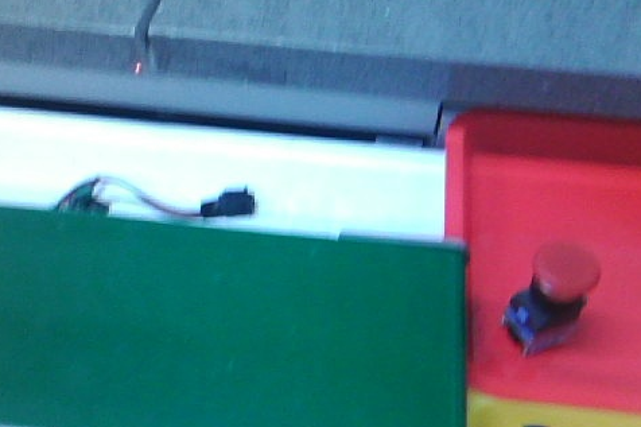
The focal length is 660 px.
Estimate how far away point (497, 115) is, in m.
0.51
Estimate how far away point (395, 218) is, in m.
0.50
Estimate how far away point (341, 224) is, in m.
0.50
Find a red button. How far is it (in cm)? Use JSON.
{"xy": [566, 271], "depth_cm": 38.1}
